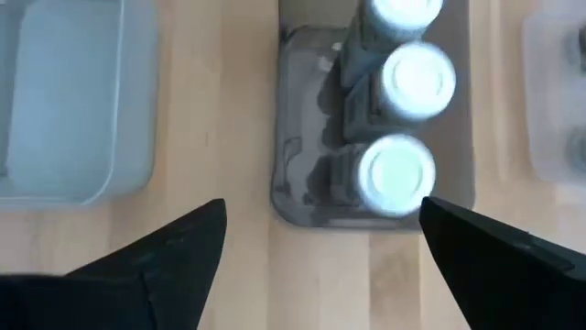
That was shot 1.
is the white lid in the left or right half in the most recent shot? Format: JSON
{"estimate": "right"}

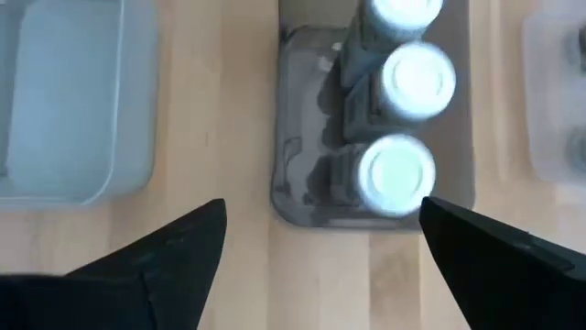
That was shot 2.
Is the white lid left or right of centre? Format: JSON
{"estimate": "right"}

